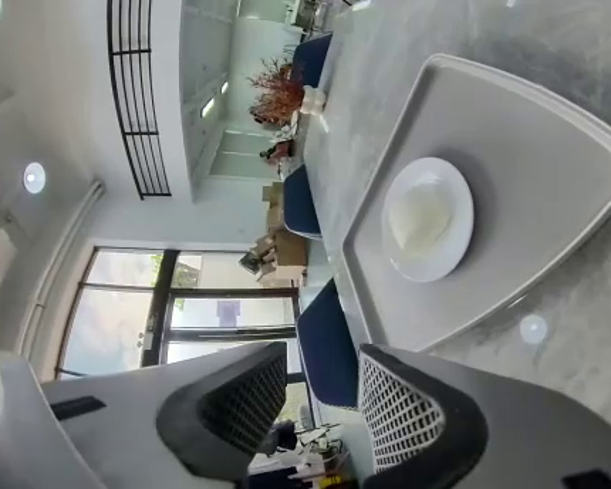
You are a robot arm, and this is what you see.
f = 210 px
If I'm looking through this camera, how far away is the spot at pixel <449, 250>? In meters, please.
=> I'd estimate 0.22 m.
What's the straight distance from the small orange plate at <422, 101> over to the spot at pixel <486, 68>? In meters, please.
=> This photo doesn't show any small orange plate.
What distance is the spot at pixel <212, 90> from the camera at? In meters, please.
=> The spot at pixel <212, 90> sits about 4.36 m away.
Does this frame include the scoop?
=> No.
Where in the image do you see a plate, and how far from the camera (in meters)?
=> <429, 218>, 0.25 m
